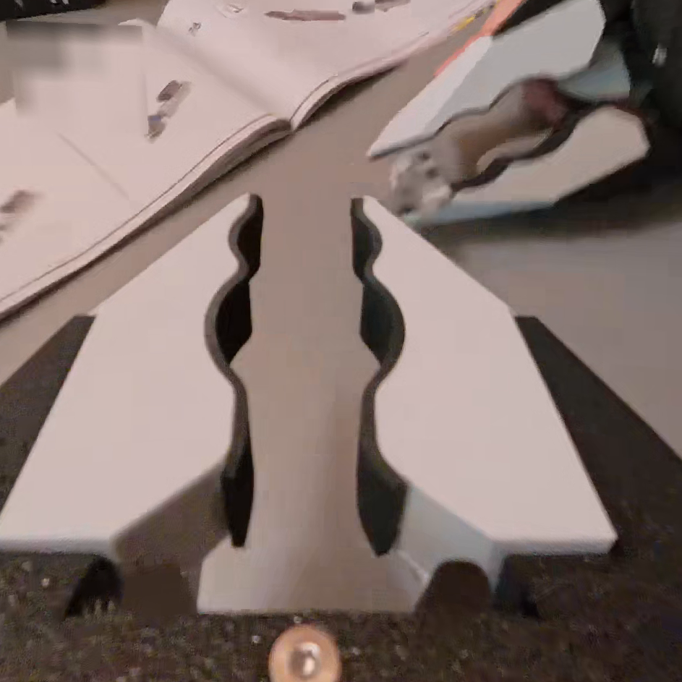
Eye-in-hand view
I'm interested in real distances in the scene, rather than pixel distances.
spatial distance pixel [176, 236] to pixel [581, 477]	0.22 metres
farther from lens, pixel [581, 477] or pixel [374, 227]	pixel [374, 227]
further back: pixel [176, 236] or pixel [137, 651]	pixel [176, 236]
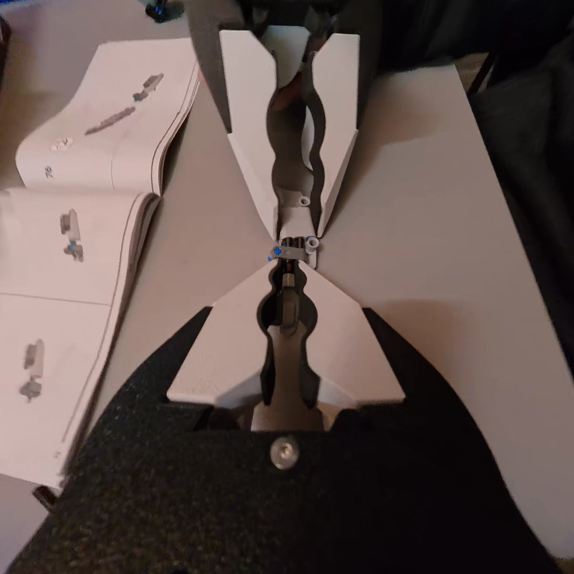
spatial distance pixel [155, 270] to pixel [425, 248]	0.19 metres
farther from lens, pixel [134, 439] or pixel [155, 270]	pixel [155, 270]
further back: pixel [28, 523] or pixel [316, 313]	pixel [28, 523]
